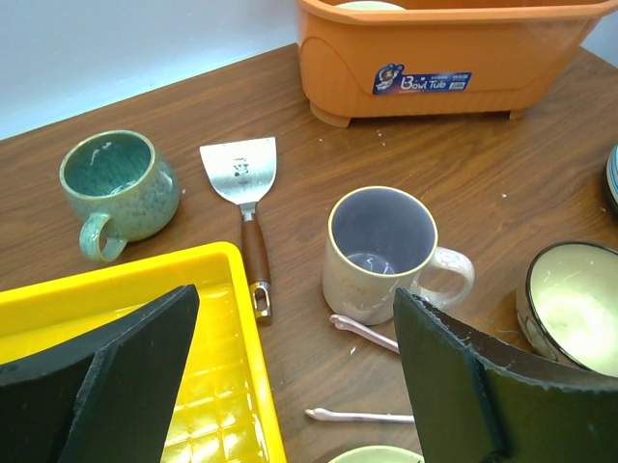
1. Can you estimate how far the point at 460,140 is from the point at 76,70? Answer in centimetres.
53.8cm.
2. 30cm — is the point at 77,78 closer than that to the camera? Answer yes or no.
No.
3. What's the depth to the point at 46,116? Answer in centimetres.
52.4cm.
